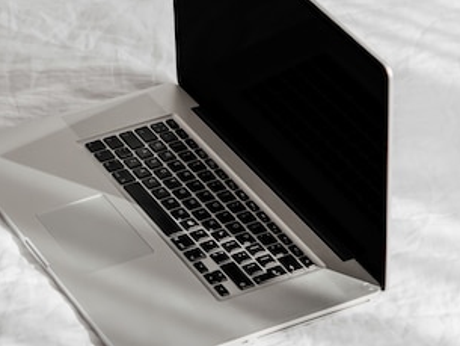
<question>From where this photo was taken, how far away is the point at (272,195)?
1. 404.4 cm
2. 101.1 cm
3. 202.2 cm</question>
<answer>3</answer>
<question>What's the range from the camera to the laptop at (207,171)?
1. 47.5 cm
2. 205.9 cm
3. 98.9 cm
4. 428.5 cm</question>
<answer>2</answer>
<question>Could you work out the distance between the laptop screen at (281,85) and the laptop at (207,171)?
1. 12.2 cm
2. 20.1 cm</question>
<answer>1</answer>
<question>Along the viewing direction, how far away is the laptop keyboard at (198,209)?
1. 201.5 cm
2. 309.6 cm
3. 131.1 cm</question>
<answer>1</answer>
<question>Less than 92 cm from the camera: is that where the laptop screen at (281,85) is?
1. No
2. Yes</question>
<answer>1</answer>
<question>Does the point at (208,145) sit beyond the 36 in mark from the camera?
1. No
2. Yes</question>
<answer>2</answer>
